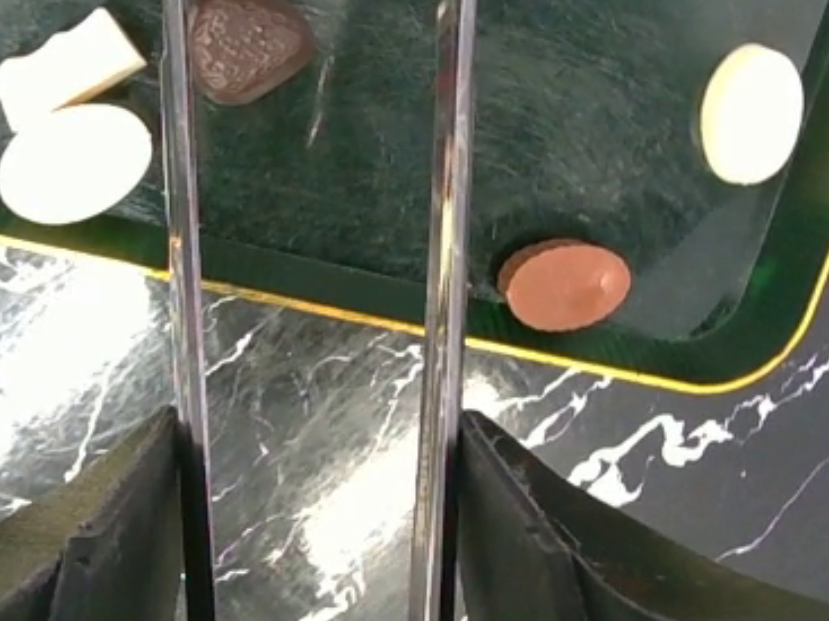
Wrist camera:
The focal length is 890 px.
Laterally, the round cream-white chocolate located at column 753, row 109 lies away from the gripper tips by 124 millimeters right.
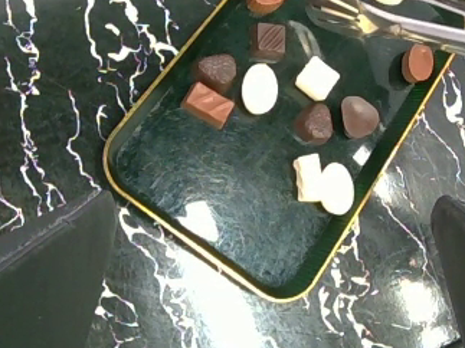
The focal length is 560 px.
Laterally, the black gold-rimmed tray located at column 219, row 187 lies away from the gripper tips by 46 millimeters left.
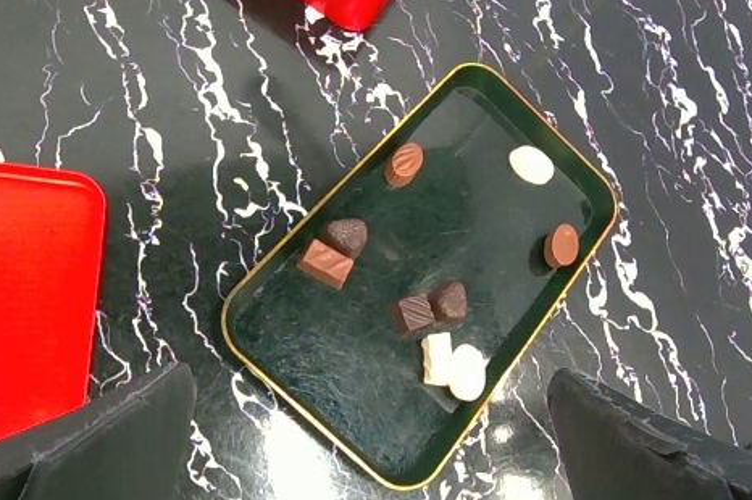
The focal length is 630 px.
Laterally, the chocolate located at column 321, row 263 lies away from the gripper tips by 40 millimeters left.
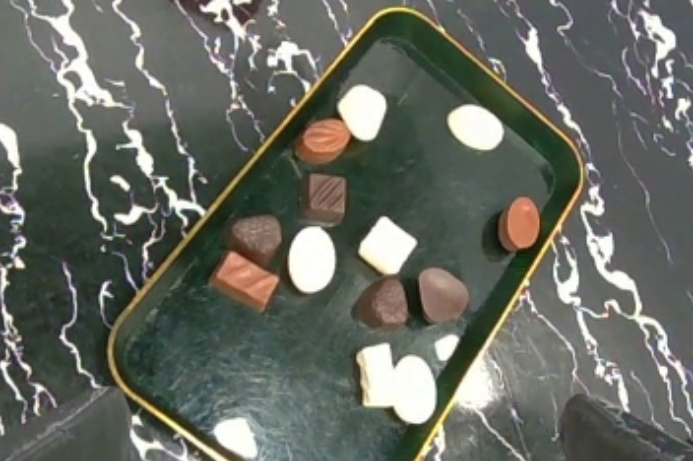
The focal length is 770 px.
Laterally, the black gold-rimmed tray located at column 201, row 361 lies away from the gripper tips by 86 millimeters left.
